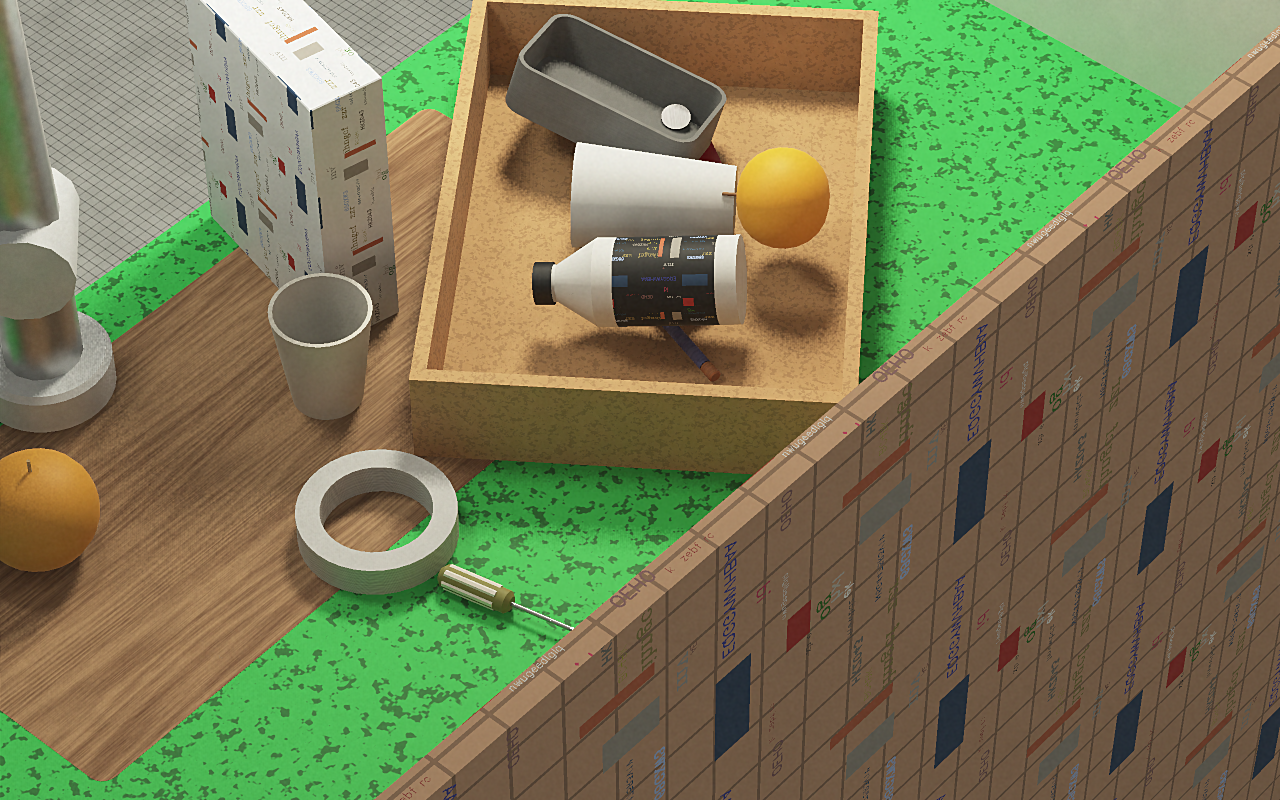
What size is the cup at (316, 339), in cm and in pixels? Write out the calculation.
Physical span ≈ 9.9 cm
Opposite edges: (309, 416), (323, 273)
Span in the image = √((323 − 309)² + (416 − 273)²) = 144 px
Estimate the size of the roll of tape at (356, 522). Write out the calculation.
Physical span ≈ 10.8 cm
Opposite edges: (296, 522), (458, 522)
Span in the image = 458 − 296 = 162 px
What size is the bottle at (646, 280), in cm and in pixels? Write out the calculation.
Physical span ≈ 14.9 cm
Opposite edges: (532, 283), (746, 279)
Span in the image = √((746 − 532)² + (283 − 279)²) = 214 px
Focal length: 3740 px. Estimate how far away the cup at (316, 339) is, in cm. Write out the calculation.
Distance from the camera = focal length × physical span / span in the image = 3740 × 9.9 / 144 = 257.1 cm
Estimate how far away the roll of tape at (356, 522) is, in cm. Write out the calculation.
Distance from the camera = focal length × physical span / span in the image = 3740 × 10.8 / 162 = 249.3 cm
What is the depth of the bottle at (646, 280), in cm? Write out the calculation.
Distance from the camera = focal length × physical span / span in the image = 3740 × 14.9 / 214 = 260.4 cm
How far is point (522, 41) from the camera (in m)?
2.795
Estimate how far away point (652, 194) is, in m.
2.635
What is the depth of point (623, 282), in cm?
256.3
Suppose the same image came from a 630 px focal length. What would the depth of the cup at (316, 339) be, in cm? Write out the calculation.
Distance from the camera = focal length × physical span / span in the image = 630 × 9.9 / 144 = 43.3 cm
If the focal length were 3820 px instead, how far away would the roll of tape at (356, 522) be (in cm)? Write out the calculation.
Distance from the camera = focal length × physical span / span in the image = 3820 × 10.8 / 162 = 254.7 cm
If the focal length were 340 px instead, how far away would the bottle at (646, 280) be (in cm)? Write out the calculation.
Distance from the camera = focal length × physical span / span in the image = 340 × 14.9 / 214 = 23.7 cm
